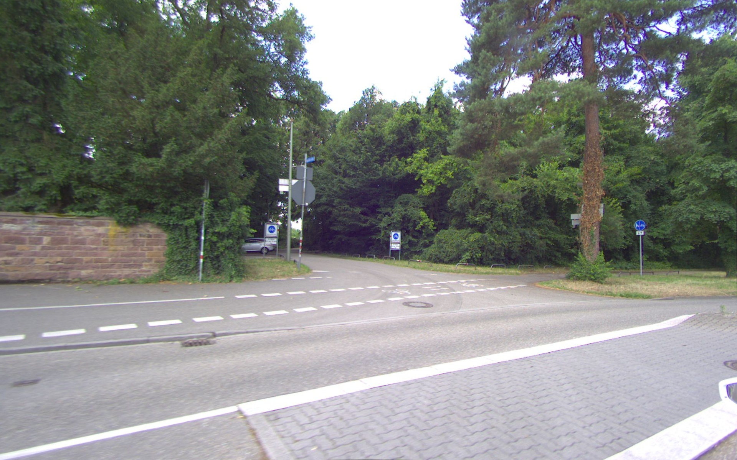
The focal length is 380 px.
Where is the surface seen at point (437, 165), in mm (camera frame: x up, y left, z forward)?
(4527, -4588, 26331)

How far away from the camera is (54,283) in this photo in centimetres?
924

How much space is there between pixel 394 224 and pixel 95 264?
19888mm

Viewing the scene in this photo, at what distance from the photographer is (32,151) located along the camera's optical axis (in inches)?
398

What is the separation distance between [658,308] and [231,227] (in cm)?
1157

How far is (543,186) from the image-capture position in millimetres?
28012

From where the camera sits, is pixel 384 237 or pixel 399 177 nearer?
pixel 384 237

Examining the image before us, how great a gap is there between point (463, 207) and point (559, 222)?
8.87 metres

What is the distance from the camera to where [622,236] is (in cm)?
3599

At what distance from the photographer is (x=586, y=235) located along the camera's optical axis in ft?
53.9

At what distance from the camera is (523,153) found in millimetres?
13835

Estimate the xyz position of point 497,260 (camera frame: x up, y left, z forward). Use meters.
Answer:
(-1.74, -8.35, 25.08)

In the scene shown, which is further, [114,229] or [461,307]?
[114,229]

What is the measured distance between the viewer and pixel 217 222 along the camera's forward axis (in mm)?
11348

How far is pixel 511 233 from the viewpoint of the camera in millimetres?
24403

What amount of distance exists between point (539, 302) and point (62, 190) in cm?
1427

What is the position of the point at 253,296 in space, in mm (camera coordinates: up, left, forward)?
(-1474, 2836, 9077)

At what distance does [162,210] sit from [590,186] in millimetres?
16363

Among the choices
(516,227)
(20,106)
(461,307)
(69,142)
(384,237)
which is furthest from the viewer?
(384,237)

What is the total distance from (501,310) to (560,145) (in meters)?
7.29

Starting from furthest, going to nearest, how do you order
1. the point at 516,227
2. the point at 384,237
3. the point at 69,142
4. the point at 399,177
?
the point at 399,177 > the point at 384,237 > the point at 516,227 > the point at 69,142

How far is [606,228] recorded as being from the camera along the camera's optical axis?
2923 centimetres

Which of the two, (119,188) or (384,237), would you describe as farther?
(384,237)
